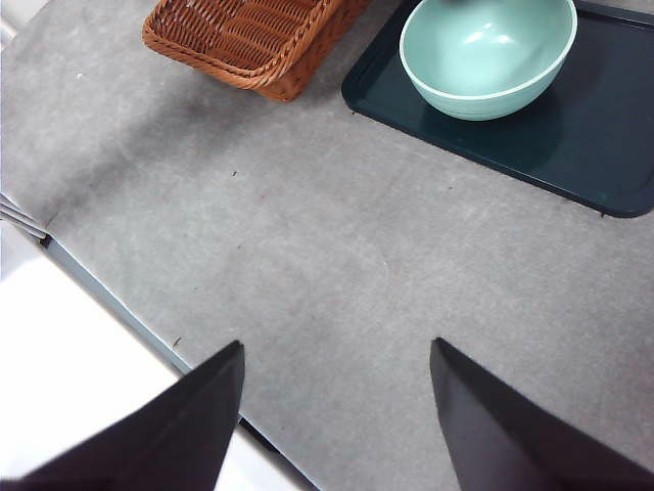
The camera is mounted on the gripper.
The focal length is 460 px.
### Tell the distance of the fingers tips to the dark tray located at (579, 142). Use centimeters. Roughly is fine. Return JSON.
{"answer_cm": 29}

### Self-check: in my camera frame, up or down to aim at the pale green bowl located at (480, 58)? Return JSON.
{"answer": "up"}

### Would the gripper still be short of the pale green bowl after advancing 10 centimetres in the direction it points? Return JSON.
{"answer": true}

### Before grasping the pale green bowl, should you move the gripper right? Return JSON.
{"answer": true}

